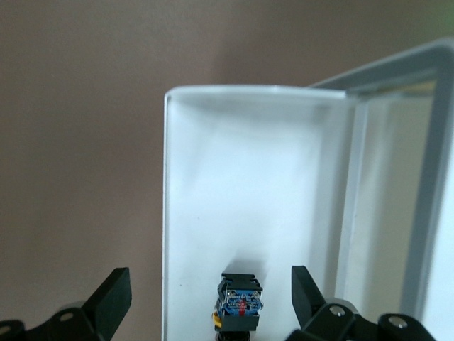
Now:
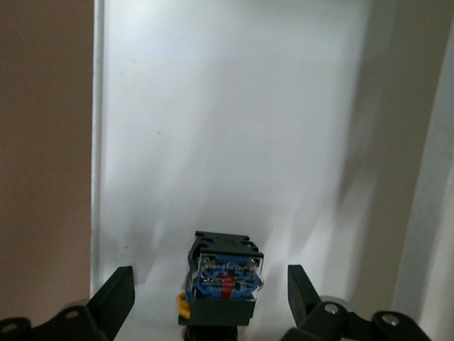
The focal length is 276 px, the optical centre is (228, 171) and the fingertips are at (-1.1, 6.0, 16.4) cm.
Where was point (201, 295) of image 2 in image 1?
[227, 313]
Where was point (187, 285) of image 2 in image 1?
[218, 307]
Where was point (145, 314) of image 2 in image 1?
[193, 325]
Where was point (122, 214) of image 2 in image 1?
[178, 266]
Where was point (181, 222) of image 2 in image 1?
[213, 270]
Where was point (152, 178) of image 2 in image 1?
[195, 244]
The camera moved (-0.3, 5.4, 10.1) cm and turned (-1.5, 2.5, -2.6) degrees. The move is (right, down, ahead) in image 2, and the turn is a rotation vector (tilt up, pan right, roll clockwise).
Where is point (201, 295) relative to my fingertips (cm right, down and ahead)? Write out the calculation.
Same point in image 1: (227, 313)
Lens distortion: small
With the camera's turn undone = (227, 313) rotated by (1.5, -2.5, 2.6) degrees = (209, 304)
Shift in y = 304 - 295 = 9 px, too small to triangulate
Estimated depth ≈ 13.4 cm
Right of the camera = (x - centre x) · depth / focal length = (201 - 228) · 13.4 / 276 = -1.3 cm
Down from the camera = (y - centre y) · depth / focal length = (295 - 171) · 13.4 / 276 = 6.0 cm
Offset = (right, down, depth) - fingertips = (-1.3, 6.0, 13.4) - (-1.1, 6.0, 16.4) = (-0.2, 0.0, -3.0) cm
If I closed now, would that point be between the fingertips? maybe
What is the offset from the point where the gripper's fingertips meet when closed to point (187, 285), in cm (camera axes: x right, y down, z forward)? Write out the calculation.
Same point in image 1: (218, 307)
Lens distortion: small
With the camera's turn undone = (218, 307) rotated by (1.5, -2.5, 2.6) degrees = (200, 298)
Shift in x = 200 - 187 = 13 px
Pixels from centre = 200 - 228 = -28 px
Depth = (focal length · move right - pixels from centre · move ahead) / shift = (276 · (-0.3) - (-28) · 10.1) / 13 = (-82.8 - (-282.8)) / 13 = 200 / 13 = 15.4 cm
Right of the camera = (x - centre x) · depth / focal length = (187 - 228) · 15.4 / 276 = -2.3 cm
Down from the camera = (y - centre y) · depth / focal length = (285 - 171) · 15.4 / 276 = 6.4 cm
Offset = (right, down, depth) - fingertips = (-2.3, 6.4, 15.4) - (-1.1, 6.0, 16.4) = (-1.2, 0.4, -1.0) cm
If I closed now, would that point be between the fingertips? yes
